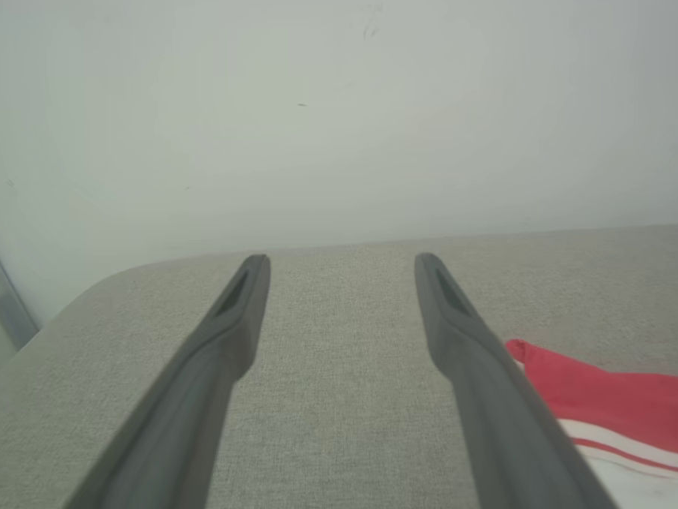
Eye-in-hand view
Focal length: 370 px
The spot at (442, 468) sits 21 cm from the camera.
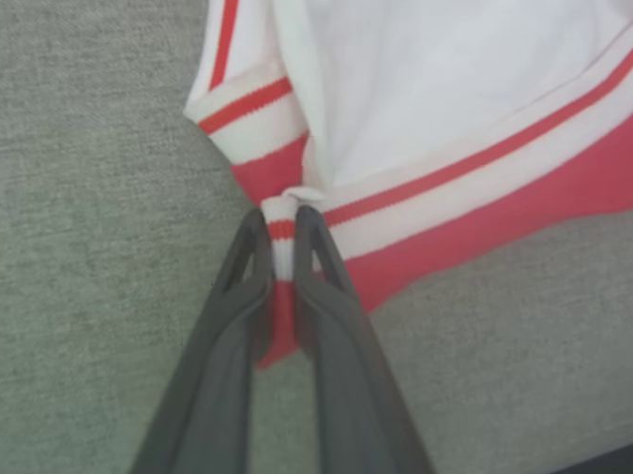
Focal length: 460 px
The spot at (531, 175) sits 12 cm from the camera.
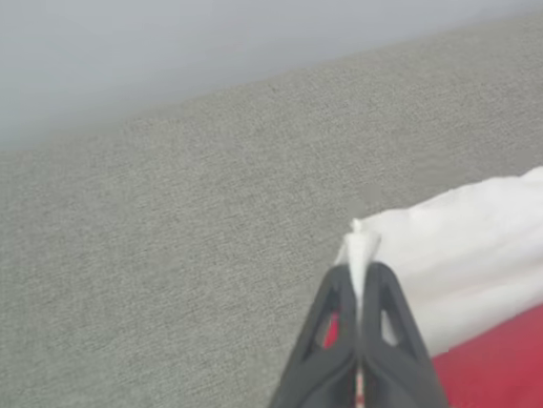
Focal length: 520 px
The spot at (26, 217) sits 34 cm from the camera.
